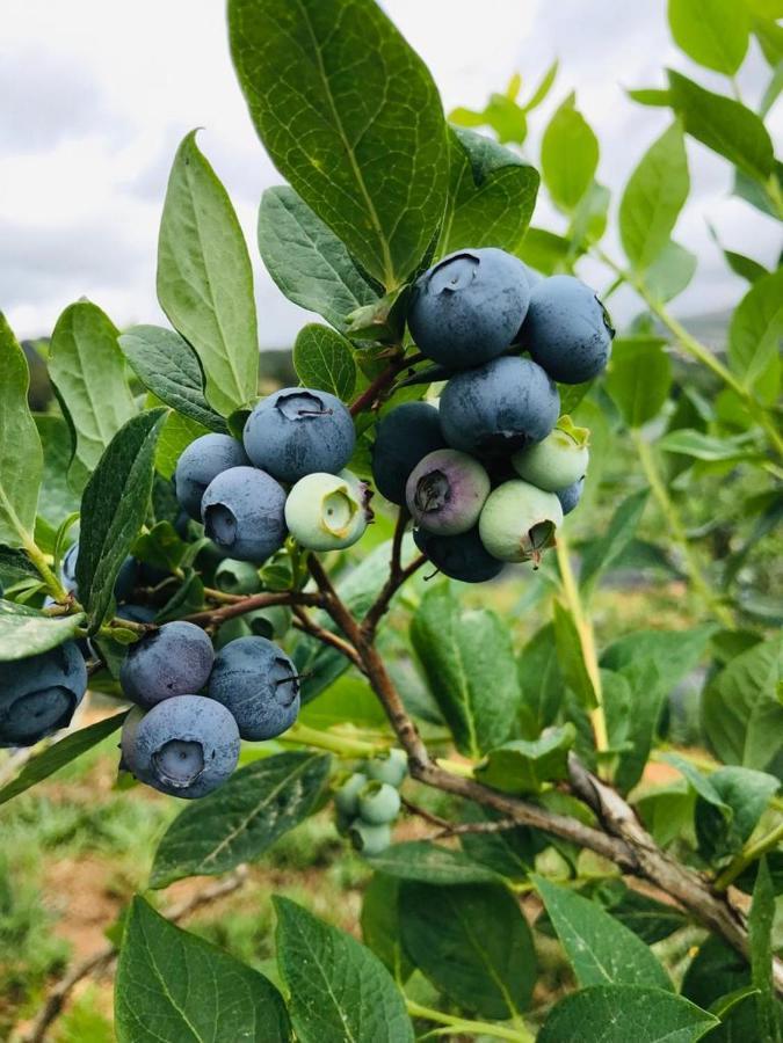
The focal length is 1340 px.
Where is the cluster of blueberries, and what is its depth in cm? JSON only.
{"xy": [493, 413], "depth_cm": 16.8}
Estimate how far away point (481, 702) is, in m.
0.279
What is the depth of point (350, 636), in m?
0.224
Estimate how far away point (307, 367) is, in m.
0.189
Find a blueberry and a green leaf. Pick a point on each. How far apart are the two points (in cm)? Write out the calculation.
Blueberry: at (469, 306), depth ~ 16.4 cm
Green leaf: at (209, 279), depth ~ 18.9 cm
Gap across the image ~ 3.6 cm
Depth gap = 18.9 - 16.4 = 2.5 cm
Total distance = sqrt(gap across the image**2 + depth gap**2) = sqrt(3.6**2 + 2.5**2) = 4.4 cm
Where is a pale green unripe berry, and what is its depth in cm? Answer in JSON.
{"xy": [327, 511], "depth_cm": 17.7}
